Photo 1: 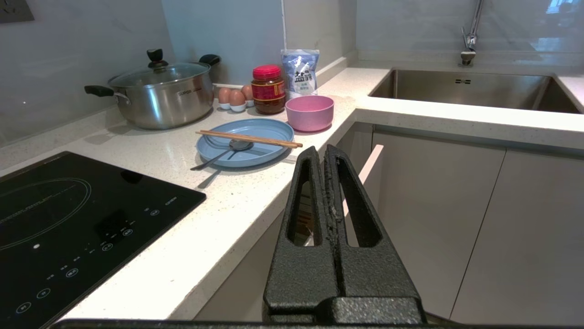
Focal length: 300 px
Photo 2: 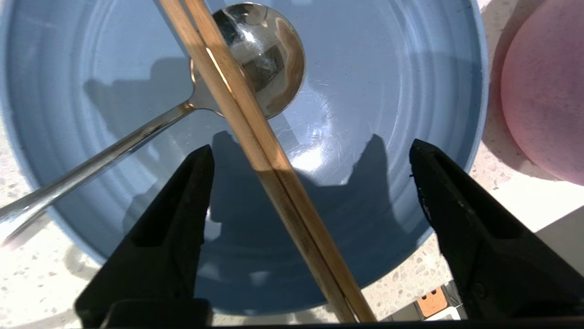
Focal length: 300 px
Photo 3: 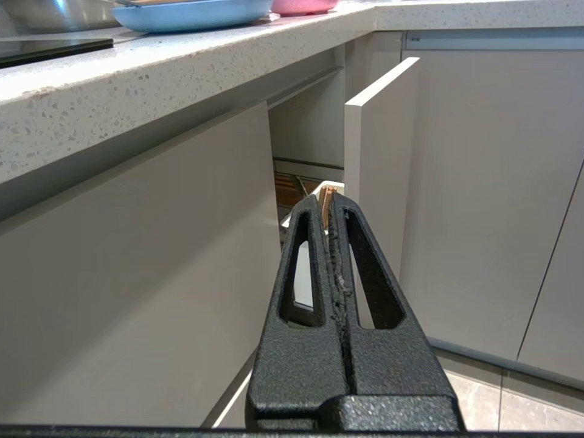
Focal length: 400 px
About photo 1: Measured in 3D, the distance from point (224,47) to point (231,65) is 5 centimetres.
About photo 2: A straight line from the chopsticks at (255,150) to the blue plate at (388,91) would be 8 centimetres long.
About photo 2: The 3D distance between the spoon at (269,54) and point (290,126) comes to 4 centimetres.
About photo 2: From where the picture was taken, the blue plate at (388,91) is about 15 centimetres away.
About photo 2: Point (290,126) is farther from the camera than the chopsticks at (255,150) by 3 centimetres.
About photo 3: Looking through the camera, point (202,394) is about 47 centimetres away.
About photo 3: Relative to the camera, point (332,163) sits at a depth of 81 centimetres.
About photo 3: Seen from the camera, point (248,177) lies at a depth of 47 centimetres.
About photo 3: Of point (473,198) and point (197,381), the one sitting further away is point (473,198).
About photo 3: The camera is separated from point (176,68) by 29 centimetres.
